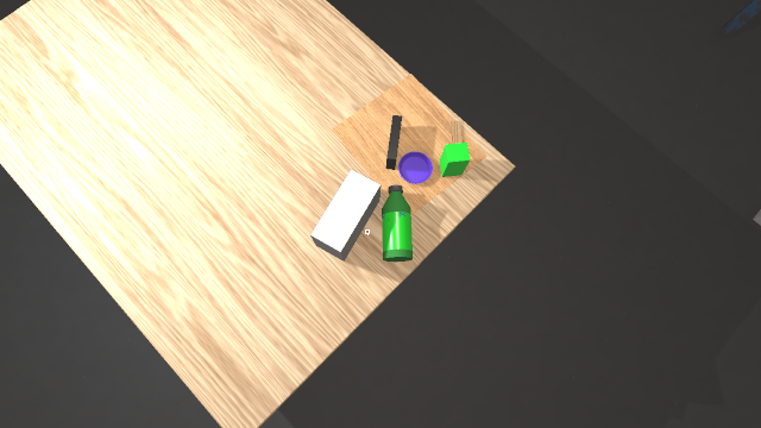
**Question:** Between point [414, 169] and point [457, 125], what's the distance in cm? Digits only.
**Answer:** 14.4

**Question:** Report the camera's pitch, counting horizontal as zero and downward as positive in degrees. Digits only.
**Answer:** 75

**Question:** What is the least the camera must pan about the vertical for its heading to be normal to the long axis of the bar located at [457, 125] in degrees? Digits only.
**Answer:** 89

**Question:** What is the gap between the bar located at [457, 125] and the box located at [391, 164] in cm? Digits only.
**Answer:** 11.4

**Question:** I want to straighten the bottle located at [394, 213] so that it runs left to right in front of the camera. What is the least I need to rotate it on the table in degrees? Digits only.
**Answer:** 89

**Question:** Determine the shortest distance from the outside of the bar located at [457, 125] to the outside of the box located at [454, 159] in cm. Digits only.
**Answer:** 2.8

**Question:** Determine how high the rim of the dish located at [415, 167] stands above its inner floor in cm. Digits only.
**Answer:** 1.1

